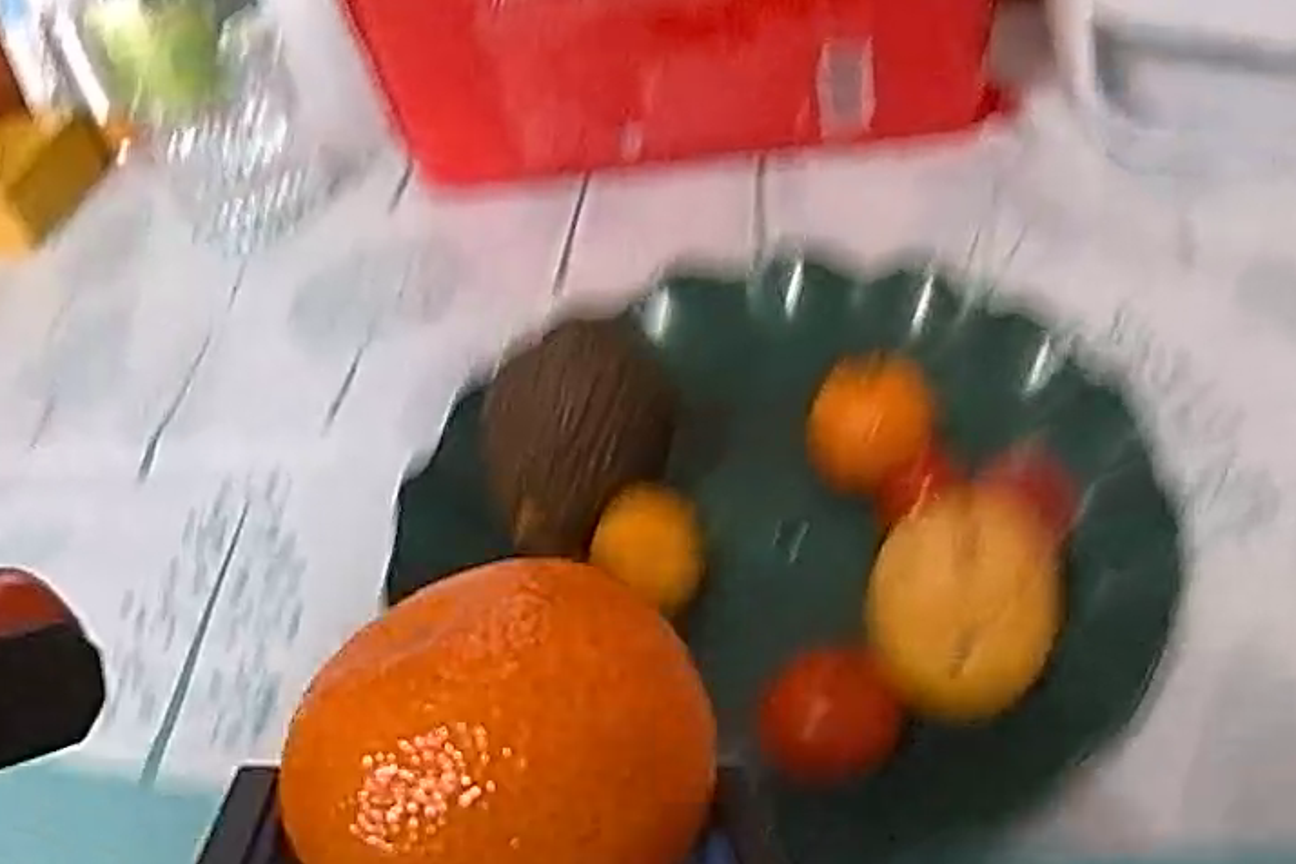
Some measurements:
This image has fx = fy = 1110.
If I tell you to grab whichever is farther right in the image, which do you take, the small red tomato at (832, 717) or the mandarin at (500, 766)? the small red tomato
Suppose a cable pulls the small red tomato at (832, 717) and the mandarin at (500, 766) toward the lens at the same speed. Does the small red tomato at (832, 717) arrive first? no
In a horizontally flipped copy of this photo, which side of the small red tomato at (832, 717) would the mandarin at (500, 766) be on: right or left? right
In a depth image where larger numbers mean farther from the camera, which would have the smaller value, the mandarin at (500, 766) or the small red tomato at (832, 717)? the mandarin
